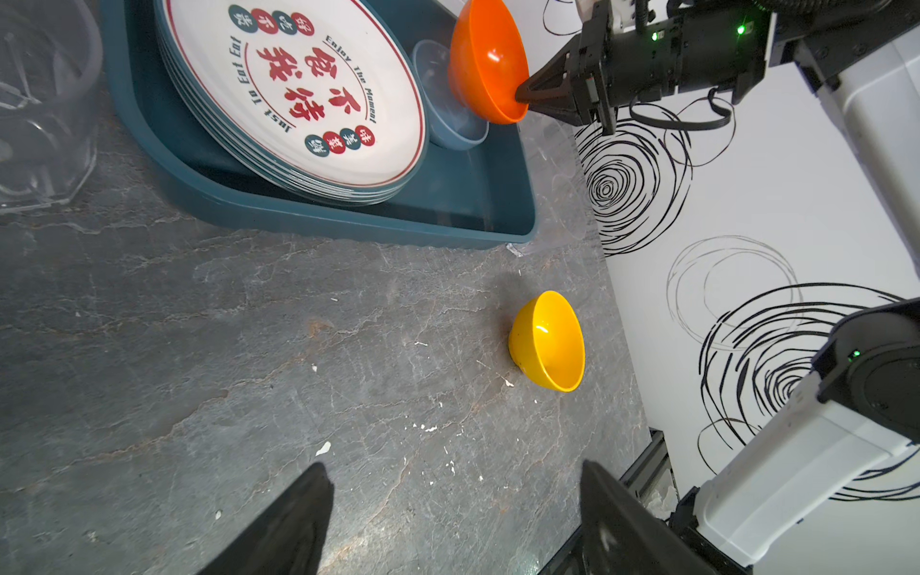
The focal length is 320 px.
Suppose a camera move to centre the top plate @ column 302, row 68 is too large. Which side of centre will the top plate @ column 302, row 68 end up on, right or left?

right

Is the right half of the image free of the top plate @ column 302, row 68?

yes

